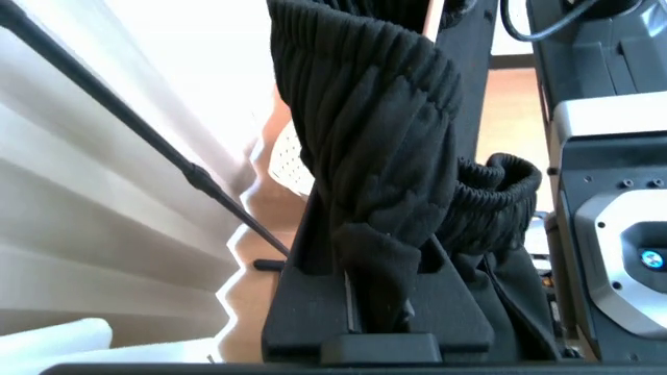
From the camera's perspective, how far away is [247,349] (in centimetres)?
117.7
